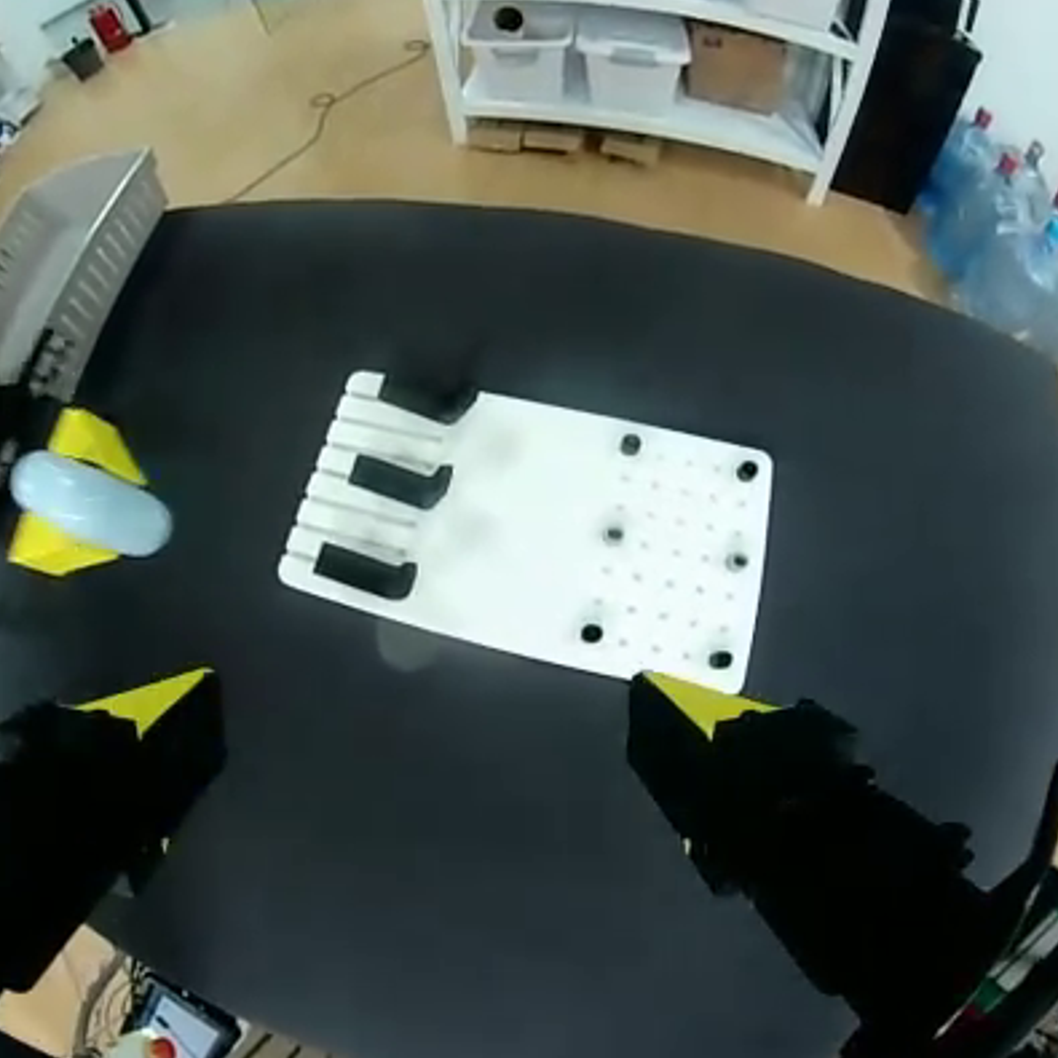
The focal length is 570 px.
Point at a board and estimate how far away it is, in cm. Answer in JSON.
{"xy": [534, 542], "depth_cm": 33.7}
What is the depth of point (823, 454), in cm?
33.1
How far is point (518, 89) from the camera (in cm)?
134.8
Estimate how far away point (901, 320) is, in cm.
35.5
